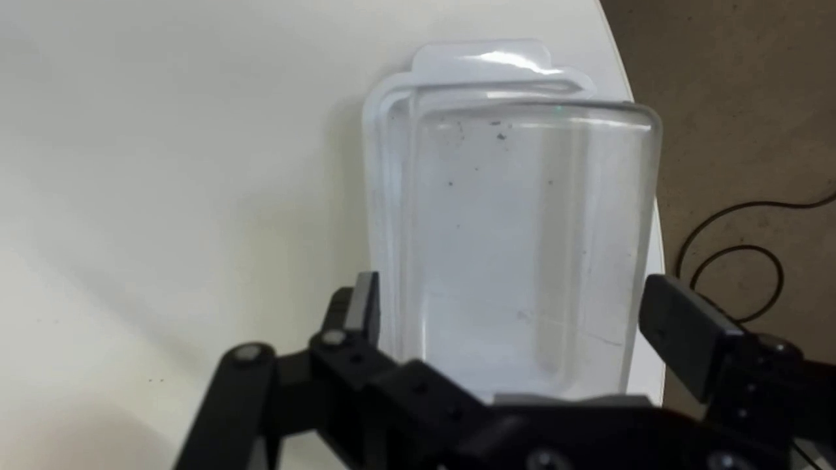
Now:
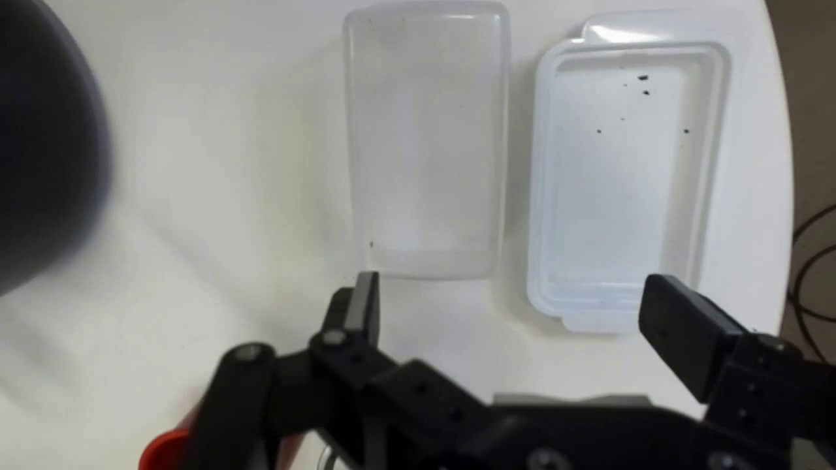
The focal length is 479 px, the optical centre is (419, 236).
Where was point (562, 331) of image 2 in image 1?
hidden
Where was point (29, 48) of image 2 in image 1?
out of view
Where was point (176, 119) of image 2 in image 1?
out of view
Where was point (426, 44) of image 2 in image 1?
[215, 80]
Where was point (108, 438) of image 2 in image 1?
out of view
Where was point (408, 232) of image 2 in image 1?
[223, 314]
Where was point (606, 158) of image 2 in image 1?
[451, 217]
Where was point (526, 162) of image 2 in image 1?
[359, 223]
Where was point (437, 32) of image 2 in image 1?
[228, 66]
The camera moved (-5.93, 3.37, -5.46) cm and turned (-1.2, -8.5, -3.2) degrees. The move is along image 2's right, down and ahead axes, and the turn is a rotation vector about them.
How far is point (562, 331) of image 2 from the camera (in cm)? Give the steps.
Same point in image 1: hidden, so can't triangulate
Depth by eye: about 32.9 cm
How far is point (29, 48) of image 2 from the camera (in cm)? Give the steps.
Same point in image 1: out of view, so can't triangulate
Depth by eye: about 27.7 cm
